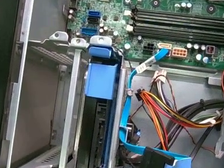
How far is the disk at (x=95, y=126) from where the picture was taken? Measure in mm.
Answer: It's roughly 185 millimeters from the lens.
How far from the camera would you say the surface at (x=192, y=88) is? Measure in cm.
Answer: The camera is 32.4 centimeters from the surface at (x=192, y=88).
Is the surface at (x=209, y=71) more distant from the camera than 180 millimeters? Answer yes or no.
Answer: Yes.
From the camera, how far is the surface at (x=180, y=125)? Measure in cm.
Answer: Around 27.4 centimeters.
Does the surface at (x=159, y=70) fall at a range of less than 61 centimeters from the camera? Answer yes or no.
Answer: Yes.
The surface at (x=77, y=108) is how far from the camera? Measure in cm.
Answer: The camera is 19.1 centimeters from the surface at (x=77, y=108).
